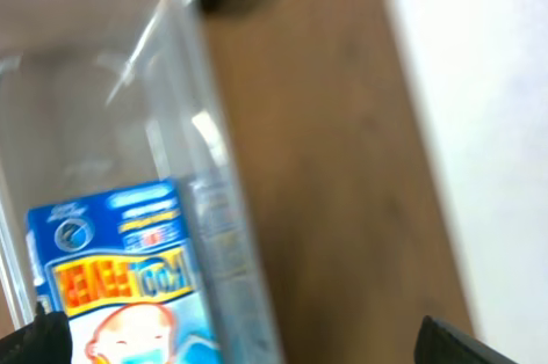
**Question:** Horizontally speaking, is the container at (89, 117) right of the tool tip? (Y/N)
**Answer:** N

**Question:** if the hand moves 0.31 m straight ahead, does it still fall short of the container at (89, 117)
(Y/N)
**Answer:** N

